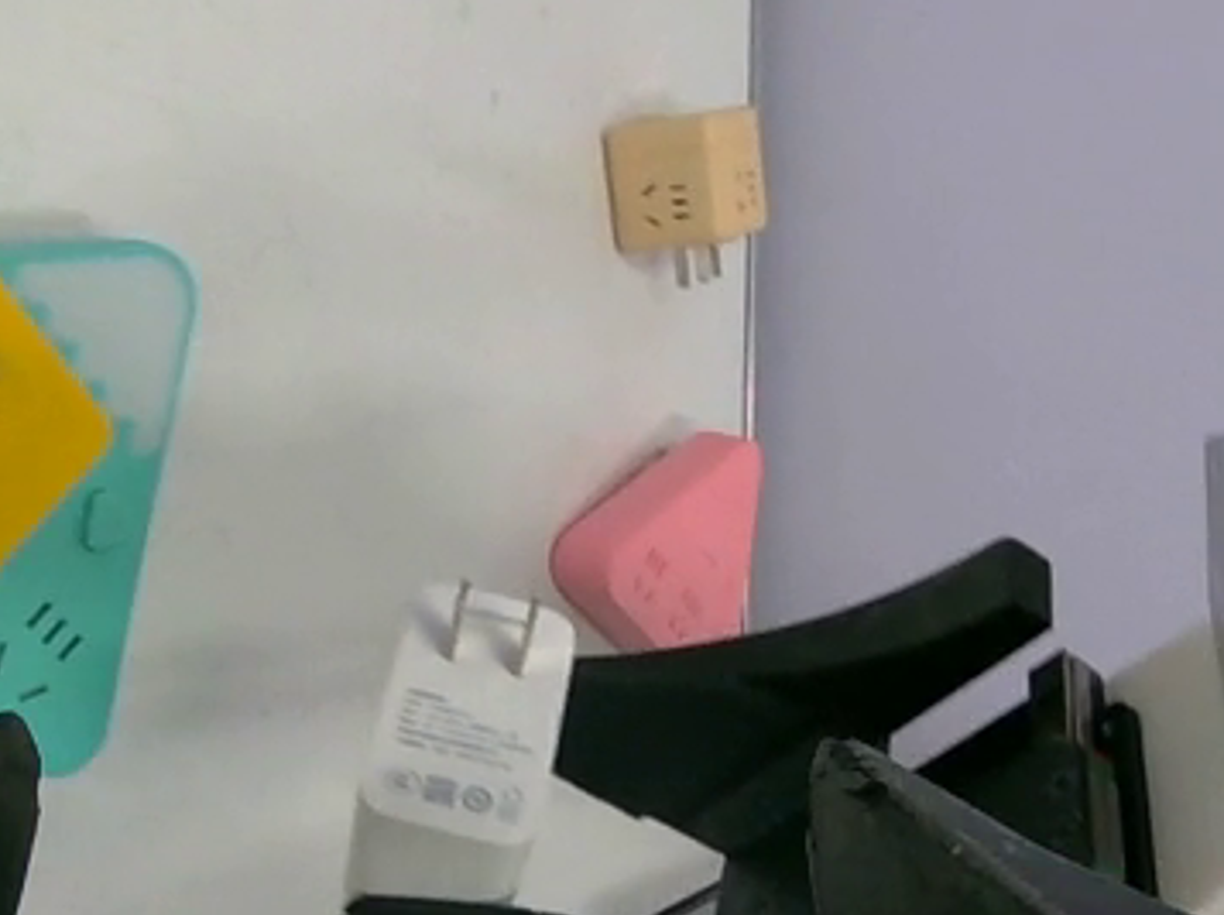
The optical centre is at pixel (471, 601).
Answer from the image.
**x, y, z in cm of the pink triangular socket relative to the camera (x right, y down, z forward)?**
(8.2, -1.5, 60.1)

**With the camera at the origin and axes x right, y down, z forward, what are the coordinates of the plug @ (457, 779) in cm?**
(-0.2, 3.0, 22.7)

